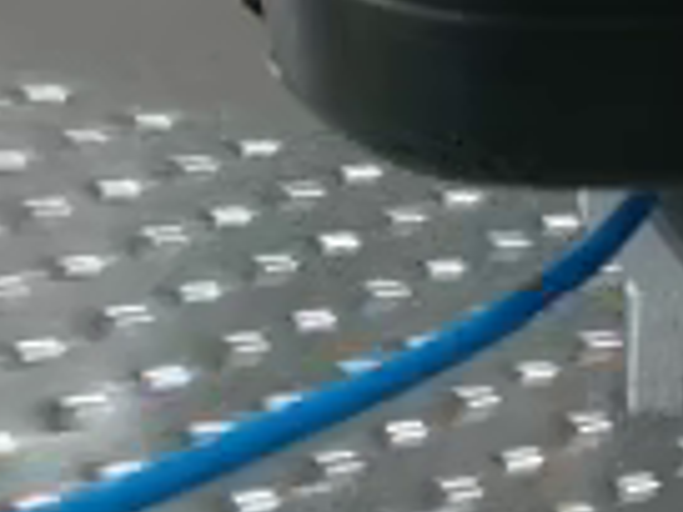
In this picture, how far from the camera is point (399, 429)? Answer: 25.2 cm.
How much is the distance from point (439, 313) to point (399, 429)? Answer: 2.8 cm.
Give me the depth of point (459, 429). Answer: 25.4 cm.
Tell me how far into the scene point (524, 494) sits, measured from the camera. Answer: 24.6 cm.
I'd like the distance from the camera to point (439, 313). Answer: 27.2 cm.
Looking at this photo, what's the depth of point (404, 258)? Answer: 28.1 cm.
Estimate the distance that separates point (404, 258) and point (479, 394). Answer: 3.3 cm.
